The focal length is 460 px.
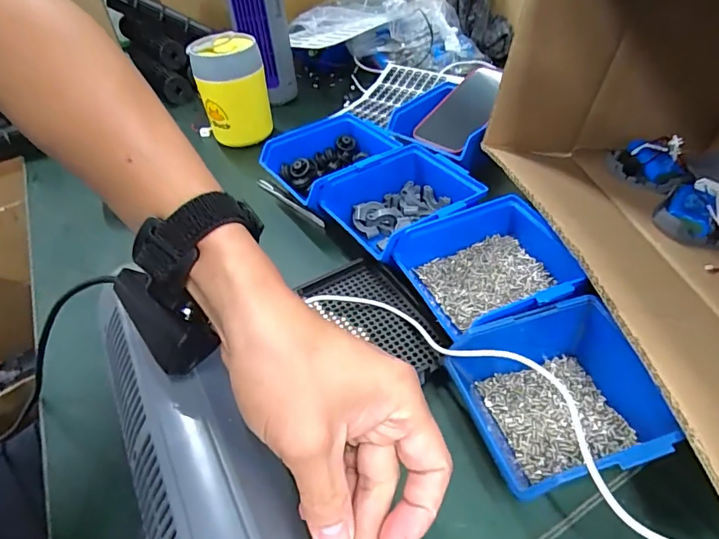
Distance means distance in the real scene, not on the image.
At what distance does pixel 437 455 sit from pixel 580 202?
0.31m

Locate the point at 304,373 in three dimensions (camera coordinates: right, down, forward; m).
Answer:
(-0.025, 0.047, 0.208)

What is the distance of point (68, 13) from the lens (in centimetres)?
26.3

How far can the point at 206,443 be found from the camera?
259mm

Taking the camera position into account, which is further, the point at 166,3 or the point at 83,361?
the point at 166,3

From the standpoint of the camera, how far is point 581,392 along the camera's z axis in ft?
1.14

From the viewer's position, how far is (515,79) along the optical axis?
0.47 metres

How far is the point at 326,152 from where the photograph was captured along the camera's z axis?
584 millimetres

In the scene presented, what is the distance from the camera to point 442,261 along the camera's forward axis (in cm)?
43.9

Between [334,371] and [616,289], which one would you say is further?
[616,289]

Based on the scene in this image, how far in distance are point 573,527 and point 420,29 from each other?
72.9cm

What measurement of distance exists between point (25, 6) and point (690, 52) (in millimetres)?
546

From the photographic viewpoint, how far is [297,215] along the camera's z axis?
551 mm

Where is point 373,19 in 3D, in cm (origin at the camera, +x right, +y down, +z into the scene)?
(2.4, -42.8, 78.9)

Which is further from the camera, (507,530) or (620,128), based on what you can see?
(620,128)

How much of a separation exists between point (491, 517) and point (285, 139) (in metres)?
0.44

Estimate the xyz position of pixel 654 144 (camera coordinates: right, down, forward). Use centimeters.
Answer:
(31.8, -13.5, 49.7)

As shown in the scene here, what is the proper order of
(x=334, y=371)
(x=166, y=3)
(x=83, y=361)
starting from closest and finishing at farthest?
(x=334, y=371), (x=83, y=361), (x=166, y=3)

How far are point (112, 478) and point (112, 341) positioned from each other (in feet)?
0.33

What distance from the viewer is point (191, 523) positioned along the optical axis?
8.99 inches

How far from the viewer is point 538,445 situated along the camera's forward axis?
31.4cm

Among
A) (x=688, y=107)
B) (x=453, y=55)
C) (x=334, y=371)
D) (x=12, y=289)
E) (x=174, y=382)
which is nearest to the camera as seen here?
(x=334, y=371)

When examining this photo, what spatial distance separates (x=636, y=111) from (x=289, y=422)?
527 mm
